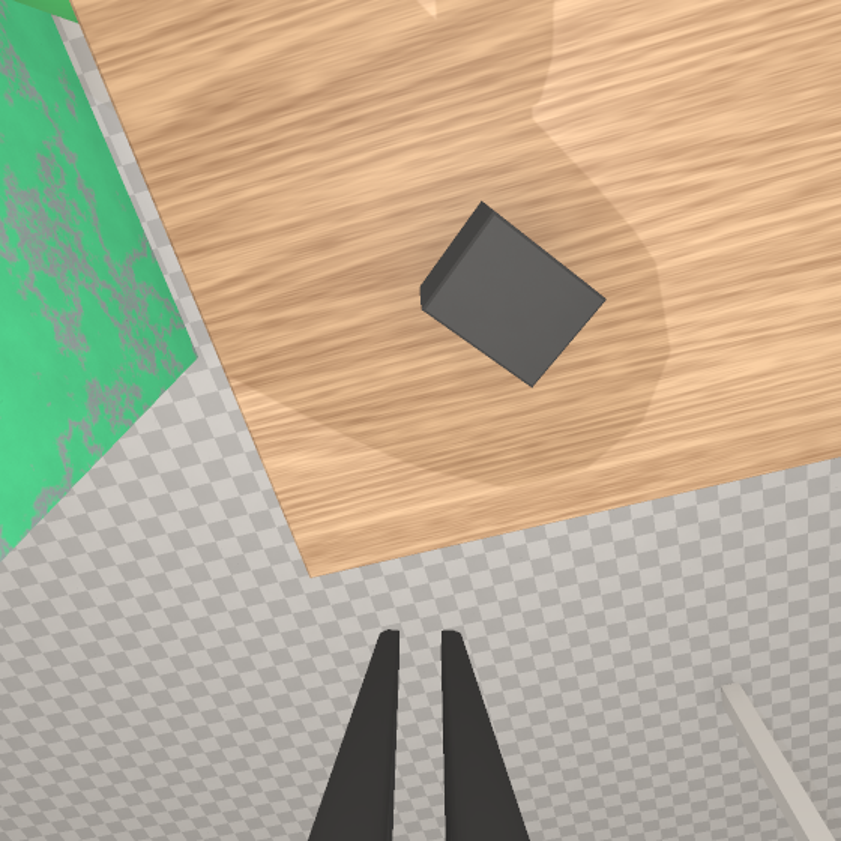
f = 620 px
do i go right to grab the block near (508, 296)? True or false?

true

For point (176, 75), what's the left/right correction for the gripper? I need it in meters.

left by 0.120 m

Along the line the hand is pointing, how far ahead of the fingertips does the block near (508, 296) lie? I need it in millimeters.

210 mm

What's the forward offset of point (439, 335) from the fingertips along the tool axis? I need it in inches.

10.3 in

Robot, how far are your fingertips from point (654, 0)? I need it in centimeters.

32.0 cm

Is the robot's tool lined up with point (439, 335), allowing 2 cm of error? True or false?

false

